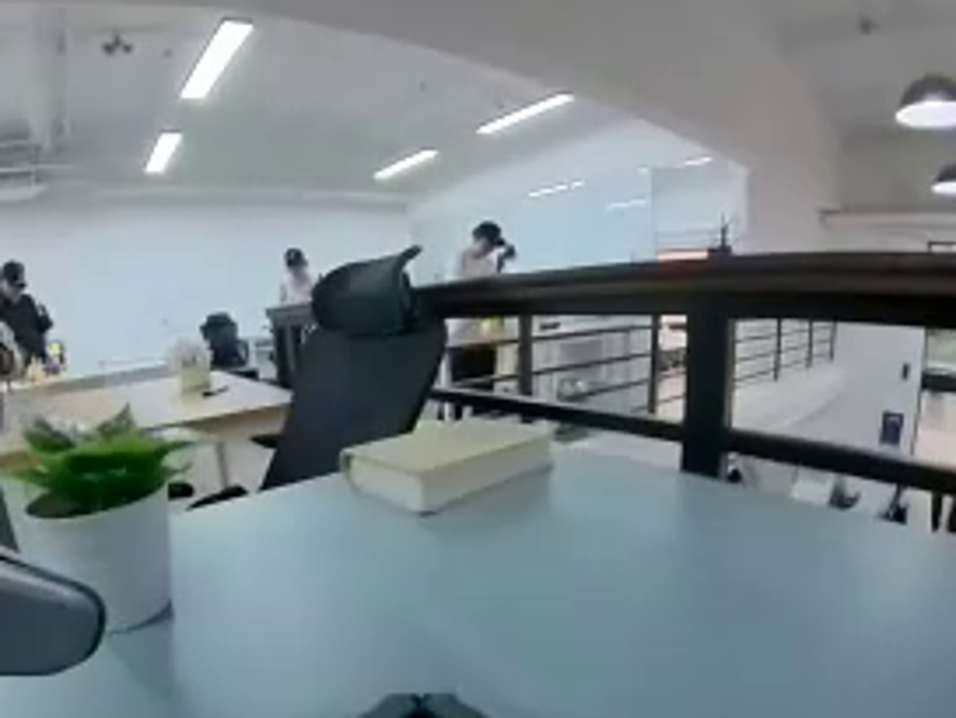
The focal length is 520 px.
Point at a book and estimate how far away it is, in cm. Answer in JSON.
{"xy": [442, 464], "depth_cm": 54.5}
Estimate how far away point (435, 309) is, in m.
1.038
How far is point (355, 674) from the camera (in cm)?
30.4
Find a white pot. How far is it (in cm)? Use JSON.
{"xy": [113, 551], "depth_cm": 32.8}
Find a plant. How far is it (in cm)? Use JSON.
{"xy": [113, 464], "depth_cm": 32.8}
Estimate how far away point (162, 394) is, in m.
1.698
